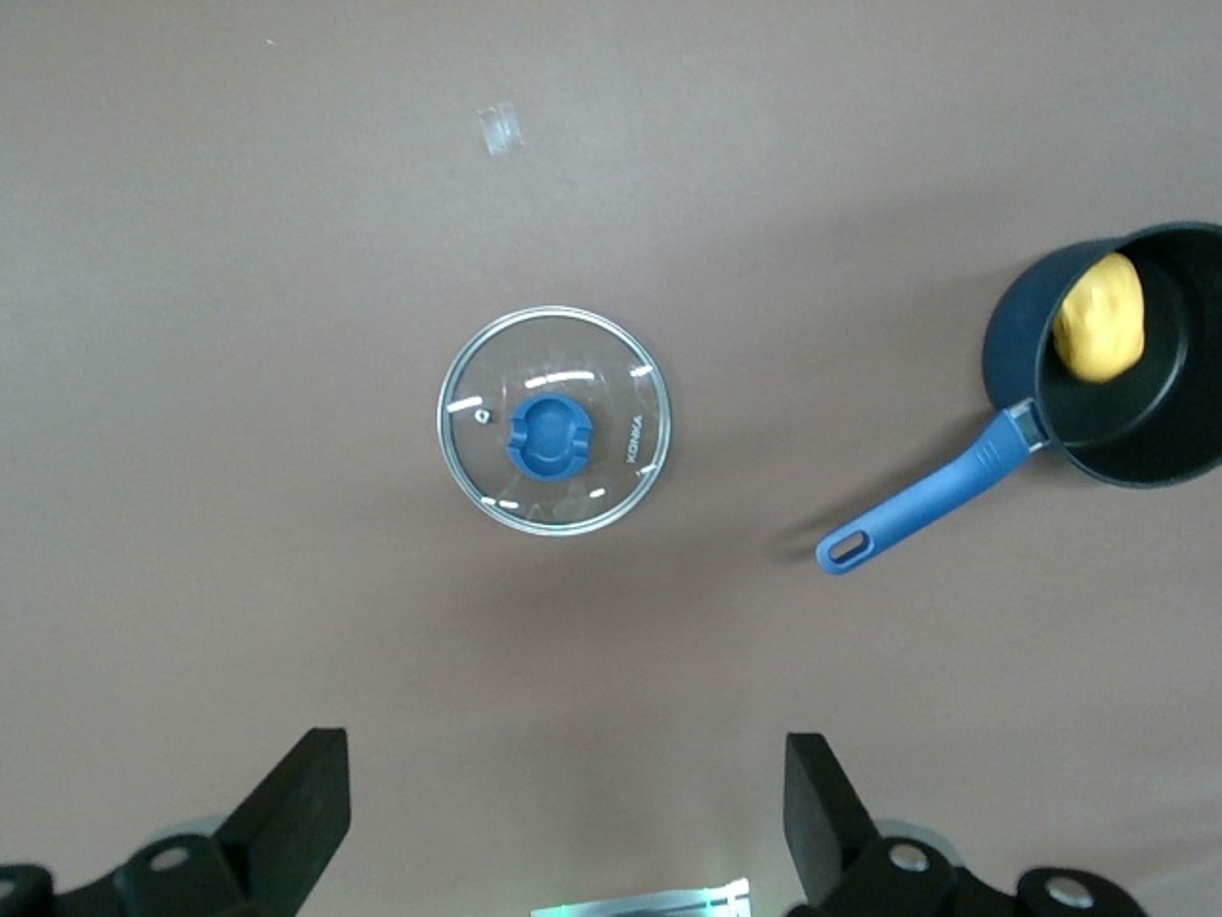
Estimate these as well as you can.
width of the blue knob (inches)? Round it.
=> 2 inches
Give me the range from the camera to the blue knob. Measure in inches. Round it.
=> 20 inches
